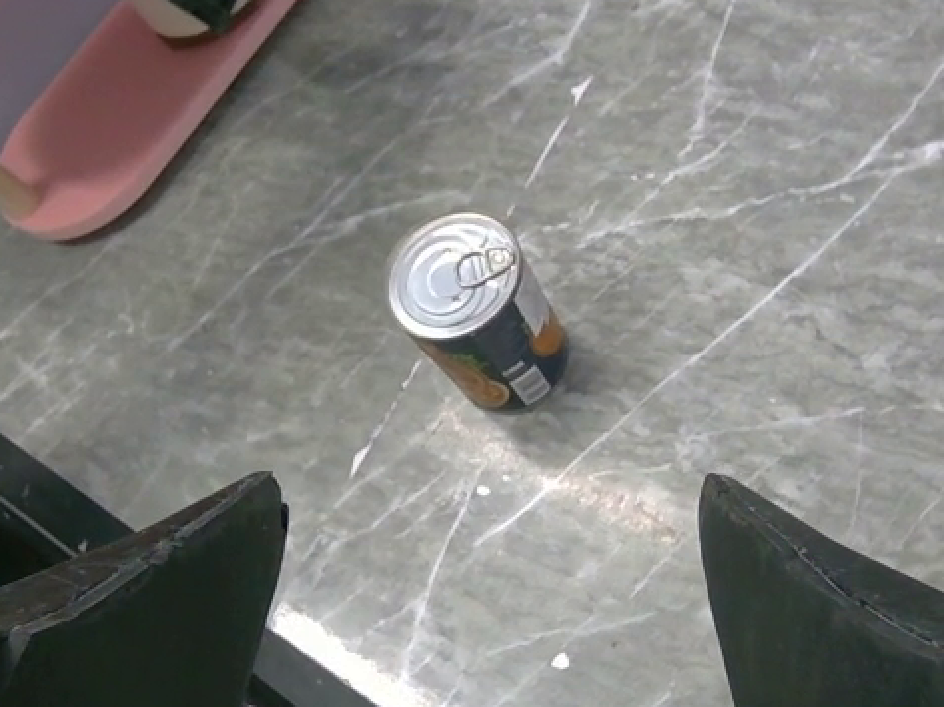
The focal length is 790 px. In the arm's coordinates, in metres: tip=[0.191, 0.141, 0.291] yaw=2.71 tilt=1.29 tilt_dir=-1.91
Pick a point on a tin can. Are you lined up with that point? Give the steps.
Tin can: at (468, 296)
Spot straight below the gripper: (684, 642)
Error right in the image ≈ -0.081 m
Error up in the image ≈ 0.157 m
Image right, in the arm's axes = (cos(yaw), sin(yaw)) = (cos(2.71), sin(2.71)) = (-0.908, 0.418)
Image up, in the arm's axes = (-sin(yaw), cos(yaw)) = (-0.418, -0.908)
Move = error right × image right + error up × image up = -0.081 × (-0.908, 0.418) + 0.157 × (-0.418, -0.908) = (0.008, -0.176) m
Target = tip + move = (0.191, 0.141) + (0.008, -0.176) = (0.199, -0.035) m
Length of the move = √(0.008² + (-0.176)²) = 0.176 m
Lined up (within 0.02 m)? 0.176 ≥ 0.02, so no
